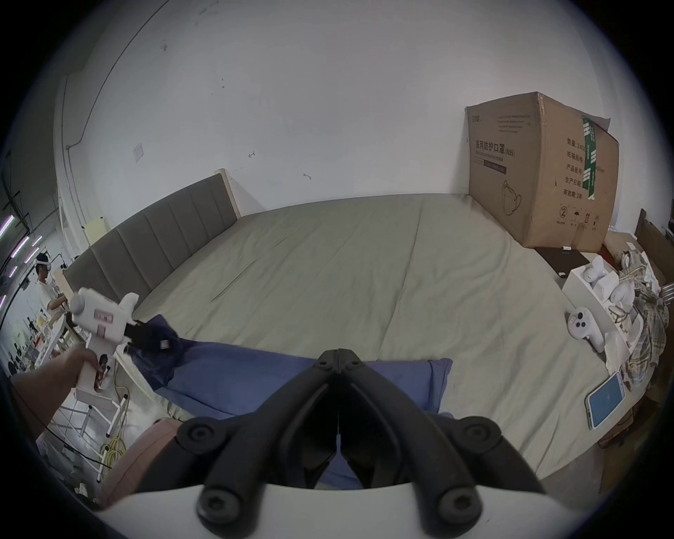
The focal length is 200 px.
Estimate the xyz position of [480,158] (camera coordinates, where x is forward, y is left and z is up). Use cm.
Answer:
(70.3, -69.3, 53.8)

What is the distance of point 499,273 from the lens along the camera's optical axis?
40.0cm

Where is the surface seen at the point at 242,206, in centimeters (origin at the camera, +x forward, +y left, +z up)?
(129.6, 68.2, 46.2)

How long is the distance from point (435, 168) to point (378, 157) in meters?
0.316

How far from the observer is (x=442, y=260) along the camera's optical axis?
485 mm

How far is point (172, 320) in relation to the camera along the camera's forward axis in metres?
0.473

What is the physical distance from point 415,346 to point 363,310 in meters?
0.131

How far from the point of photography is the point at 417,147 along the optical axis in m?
0.873

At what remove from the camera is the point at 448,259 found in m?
0.484

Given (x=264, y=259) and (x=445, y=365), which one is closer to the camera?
(x=445, y=365)

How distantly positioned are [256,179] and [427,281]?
1.209 m

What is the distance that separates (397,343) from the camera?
32.2 centimetres

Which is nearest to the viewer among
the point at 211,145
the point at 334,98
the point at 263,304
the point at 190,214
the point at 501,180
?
the point at 263,304

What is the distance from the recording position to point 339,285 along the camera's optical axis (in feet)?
1.575

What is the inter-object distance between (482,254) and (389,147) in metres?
0.756

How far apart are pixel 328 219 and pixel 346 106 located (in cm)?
63.9

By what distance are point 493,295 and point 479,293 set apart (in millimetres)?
35

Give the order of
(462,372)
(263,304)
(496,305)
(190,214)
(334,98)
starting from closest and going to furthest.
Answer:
(462,372)
(496,305)
(263,304)
(334,98)
(190,214)

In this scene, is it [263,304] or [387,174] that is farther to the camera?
[387,174]

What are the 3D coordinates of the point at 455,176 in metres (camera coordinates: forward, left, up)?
(0.906, -0.657, 0.519)

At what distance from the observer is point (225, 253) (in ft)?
2.611

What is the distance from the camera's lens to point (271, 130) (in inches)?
37.48
